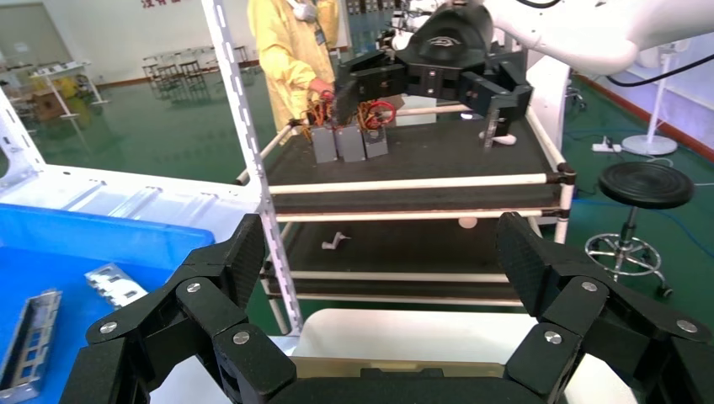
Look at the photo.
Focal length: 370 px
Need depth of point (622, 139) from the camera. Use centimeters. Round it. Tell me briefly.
Seen from the camera, point (622, 139) lies at a depth of 370 cm.
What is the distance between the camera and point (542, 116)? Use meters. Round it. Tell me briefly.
Point (542, 116) is at a depth of 2.21 m.
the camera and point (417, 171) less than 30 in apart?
no
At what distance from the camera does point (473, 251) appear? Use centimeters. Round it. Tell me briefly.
The distance between the lens and point (473, 251) is 172 cm.
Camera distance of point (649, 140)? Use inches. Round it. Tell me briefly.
The depth of point (649, 140) is 137 in.
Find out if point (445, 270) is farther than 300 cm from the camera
no
